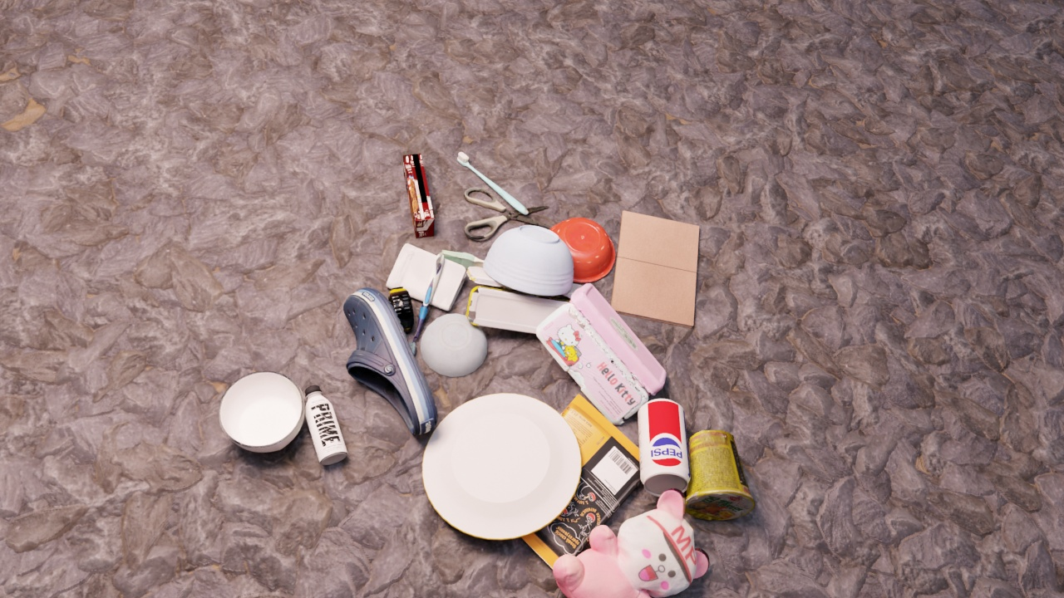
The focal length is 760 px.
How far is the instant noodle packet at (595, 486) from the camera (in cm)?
110.8
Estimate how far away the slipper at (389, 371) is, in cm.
112.5
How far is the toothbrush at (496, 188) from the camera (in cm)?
135.9
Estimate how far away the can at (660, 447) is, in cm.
111.5
